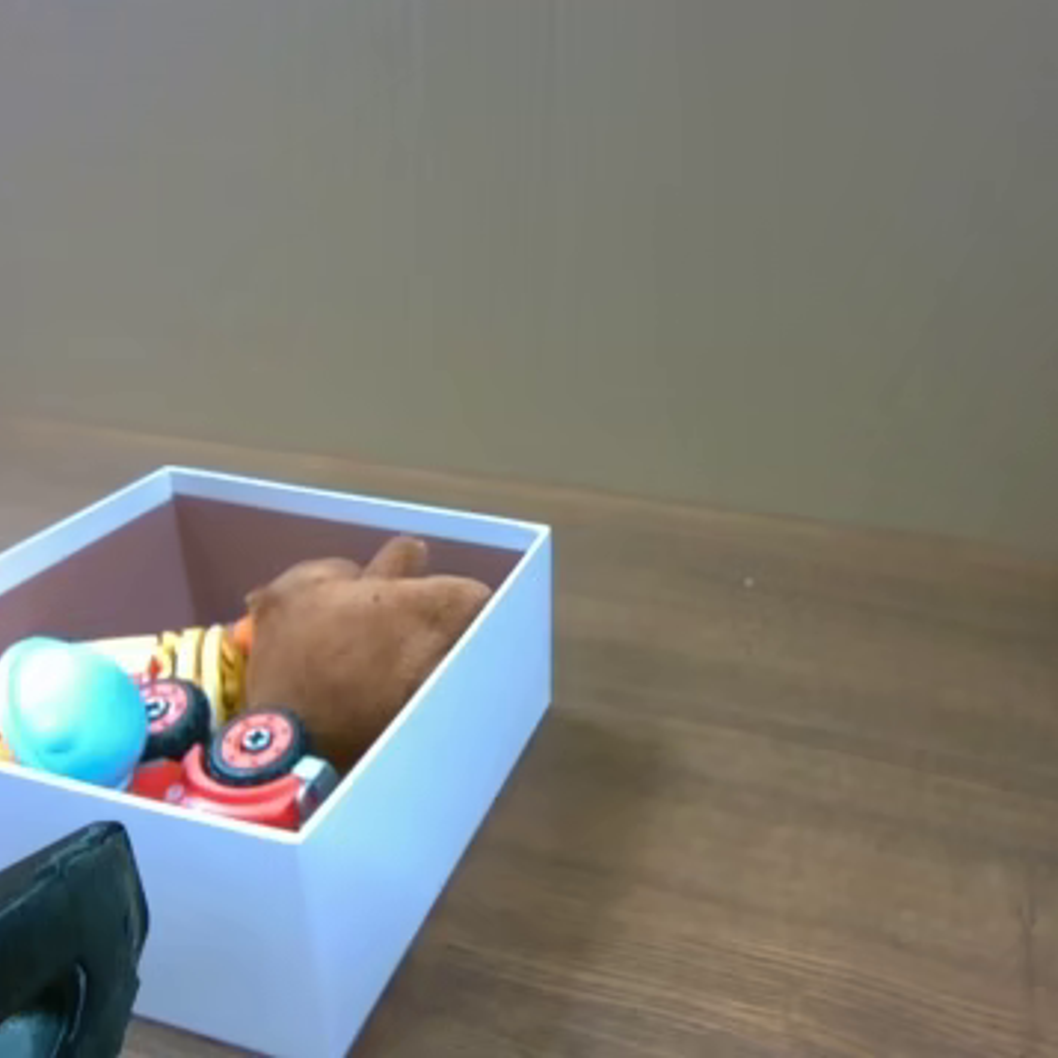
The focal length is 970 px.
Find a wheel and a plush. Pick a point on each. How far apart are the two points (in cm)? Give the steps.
Wheel: at (259, 748), depth ≈ 30.8 cm
Plush: at (351, 629), depth ≈ 35.1 cm
Offset across the image ≈ 3.8 cm
Depth offset = 35.1 − 30.8 = 4.3 cm
Distance = √(offset across the image² + depth offset²) = √(3.8² + 4.3²) = 5.7 cm
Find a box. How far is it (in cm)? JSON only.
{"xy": [285, 908], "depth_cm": 24.6}
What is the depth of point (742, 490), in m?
0.637
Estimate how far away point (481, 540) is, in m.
0.411
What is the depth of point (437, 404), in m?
0.666
